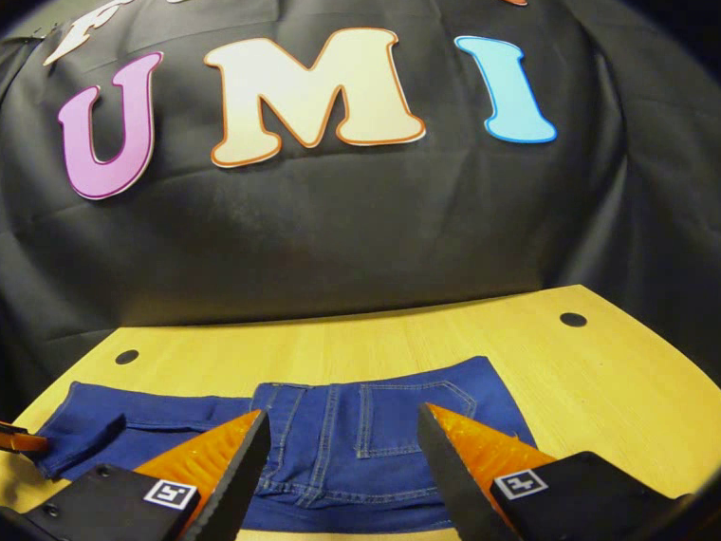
What's the range from the camera to the surface at 549,438? In metres, please. 0.237 meters
i need the depth for the surface at 521,472
In metres, please. 0.068 meters
Which of the surface at 236,444 and the surface at 315,84 is the camera farther from? The surface at 315,84
